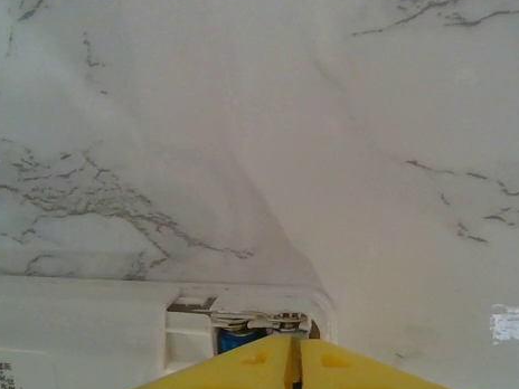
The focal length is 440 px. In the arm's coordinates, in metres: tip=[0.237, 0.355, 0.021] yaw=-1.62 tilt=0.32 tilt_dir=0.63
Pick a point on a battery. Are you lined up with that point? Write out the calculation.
Battery: at (252, 334)
Where the gripper would land: (306, 332)
Error right in the image ≈ -0.009 m
Error up in the image ≈ 0.005 m
Image right, in the arm's axes = (cos(yaw), sin(yaw)) = (cos(-1.62), sin(-1.62)) = (-0.049, -0.999)
Image up, in the arm's axes = (-sin(yaw), cos(yaw)) = (0.999, -0.049)
Move = error right · image right + error up · image up = -0.009 · (-0.049, -0.999) + 0.005 · (0.999, -0.049) = (0.005, 0.009) m
New position = tip + move = (0.237, 0.355) + (0.005, 0.009) = (0.242, 0.364) m
Distance to move = √(0.005² + 0.009²) = 0.010 m
Lined up (within 0.02 m)? 0.010 < 0.02, so yes
